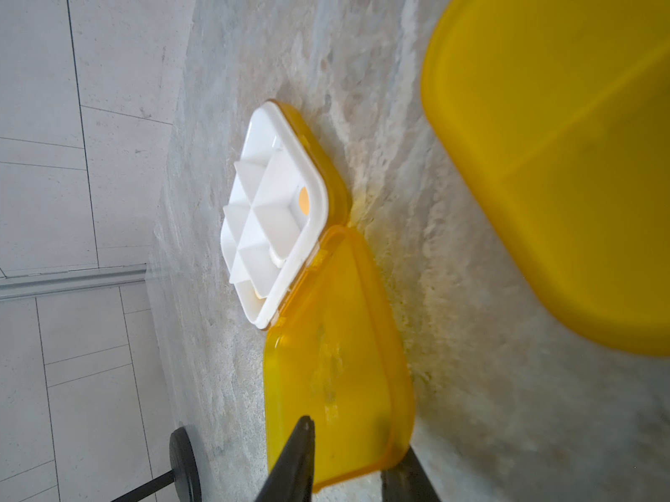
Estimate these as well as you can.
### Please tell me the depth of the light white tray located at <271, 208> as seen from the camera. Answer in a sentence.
From where the picture was taken, the light white tray located at <271, 208> is about 14 centimeters away.

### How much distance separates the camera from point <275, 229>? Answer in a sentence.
The depth of point <275, 229> is 14 centimeters.

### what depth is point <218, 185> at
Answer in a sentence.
Point <218, 185> appears at a camera distance of 23 centimeters.

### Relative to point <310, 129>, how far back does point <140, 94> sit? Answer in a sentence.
Relative to point <310, 129>, point <140, 94> is further back by 14 centimeters.

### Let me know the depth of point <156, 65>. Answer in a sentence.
The distance between the lens and point <156, 65> is 25 centimeters.

